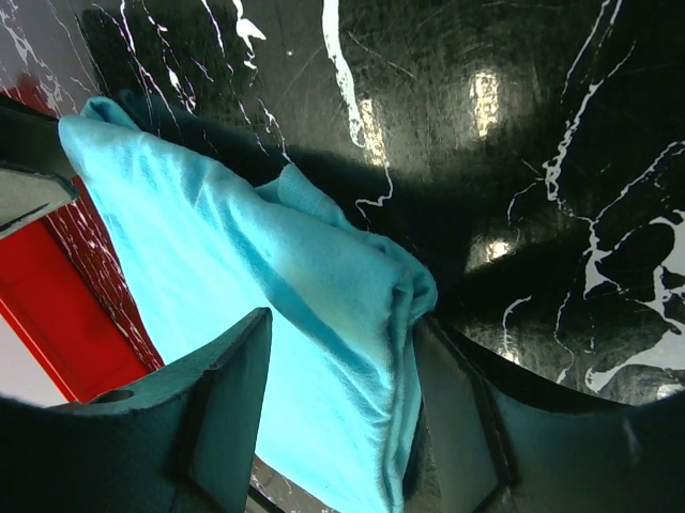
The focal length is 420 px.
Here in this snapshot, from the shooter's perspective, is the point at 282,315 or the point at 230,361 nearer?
the point at 230,361

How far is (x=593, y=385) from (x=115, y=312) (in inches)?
19.52

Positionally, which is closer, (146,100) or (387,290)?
(387,290)

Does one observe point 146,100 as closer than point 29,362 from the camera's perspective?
Yes

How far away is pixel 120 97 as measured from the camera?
0.703ft

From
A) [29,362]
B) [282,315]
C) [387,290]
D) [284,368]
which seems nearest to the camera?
[387,290]

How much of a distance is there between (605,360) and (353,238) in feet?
0.256

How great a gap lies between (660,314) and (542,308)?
0.028m

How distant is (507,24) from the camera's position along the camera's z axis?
0.088 meters

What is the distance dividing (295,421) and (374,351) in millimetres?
94

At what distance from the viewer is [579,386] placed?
12.3cm

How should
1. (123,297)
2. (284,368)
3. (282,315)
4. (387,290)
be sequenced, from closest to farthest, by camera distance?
(387,290), (282,315), (284,368), (123,297)

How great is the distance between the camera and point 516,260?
0.378ft

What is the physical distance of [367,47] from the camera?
0.112 m

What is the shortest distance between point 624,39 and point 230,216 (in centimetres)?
12.4

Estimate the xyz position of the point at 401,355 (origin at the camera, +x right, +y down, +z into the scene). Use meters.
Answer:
(0.018, 0.030, 0.135)

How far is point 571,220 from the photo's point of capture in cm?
10.0

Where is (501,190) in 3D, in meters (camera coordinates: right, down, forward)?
(0.040, -0.018, 0.108)

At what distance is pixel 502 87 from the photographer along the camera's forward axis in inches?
3.74

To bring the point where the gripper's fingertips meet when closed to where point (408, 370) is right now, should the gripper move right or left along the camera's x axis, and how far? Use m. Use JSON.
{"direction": "right", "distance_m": 0.023}

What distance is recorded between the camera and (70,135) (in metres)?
0.210

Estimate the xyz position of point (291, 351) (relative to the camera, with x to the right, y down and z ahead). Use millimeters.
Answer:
(-23, 37, 174)

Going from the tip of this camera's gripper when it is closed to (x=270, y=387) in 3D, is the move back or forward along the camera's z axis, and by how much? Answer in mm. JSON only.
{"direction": "forward", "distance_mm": 57}

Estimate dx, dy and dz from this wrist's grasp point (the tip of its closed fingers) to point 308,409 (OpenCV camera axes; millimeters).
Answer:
(-16, 48, 41)

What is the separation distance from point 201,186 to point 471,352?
119mm

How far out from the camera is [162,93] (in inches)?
7.35

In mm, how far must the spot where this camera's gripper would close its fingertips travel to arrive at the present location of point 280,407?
86
